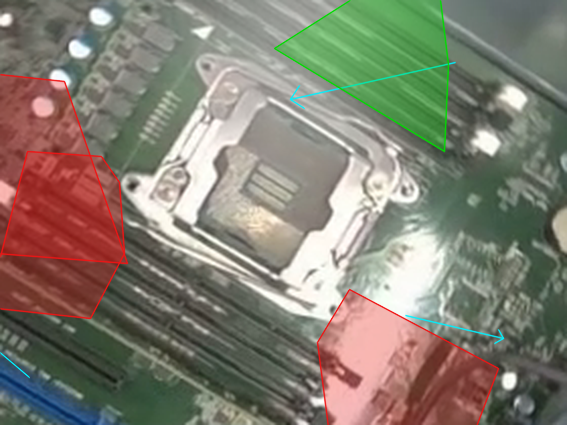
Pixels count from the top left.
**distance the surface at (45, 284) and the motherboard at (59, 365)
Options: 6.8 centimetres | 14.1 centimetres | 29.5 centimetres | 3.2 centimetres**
3.2 centimetres

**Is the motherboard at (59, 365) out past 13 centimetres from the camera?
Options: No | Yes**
Yes

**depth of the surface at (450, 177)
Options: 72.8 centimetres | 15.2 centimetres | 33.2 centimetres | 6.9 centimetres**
33.2 centimetres

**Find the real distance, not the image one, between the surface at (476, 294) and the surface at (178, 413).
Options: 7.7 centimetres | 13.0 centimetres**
13.0 centimetres

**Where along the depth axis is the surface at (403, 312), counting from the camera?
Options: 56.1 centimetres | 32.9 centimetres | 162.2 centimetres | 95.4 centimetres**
32.9 centimetres

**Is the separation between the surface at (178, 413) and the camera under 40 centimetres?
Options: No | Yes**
Yes

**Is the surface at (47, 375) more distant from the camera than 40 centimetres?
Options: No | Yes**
No

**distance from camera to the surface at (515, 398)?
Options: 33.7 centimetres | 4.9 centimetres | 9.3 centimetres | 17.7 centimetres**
33.7 centimetres

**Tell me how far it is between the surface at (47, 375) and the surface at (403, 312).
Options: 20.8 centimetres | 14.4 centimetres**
14.4 centimetres

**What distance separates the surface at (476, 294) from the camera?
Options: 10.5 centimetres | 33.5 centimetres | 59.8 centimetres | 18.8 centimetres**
33.5 centimetres

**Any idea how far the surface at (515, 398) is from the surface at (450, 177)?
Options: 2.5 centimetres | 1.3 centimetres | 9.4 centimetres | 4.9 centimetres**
9.4 centimetres

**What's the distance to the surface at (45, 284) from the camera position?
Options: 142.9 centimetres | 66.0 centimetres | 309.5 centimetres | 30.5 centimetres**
30.5 centimetres

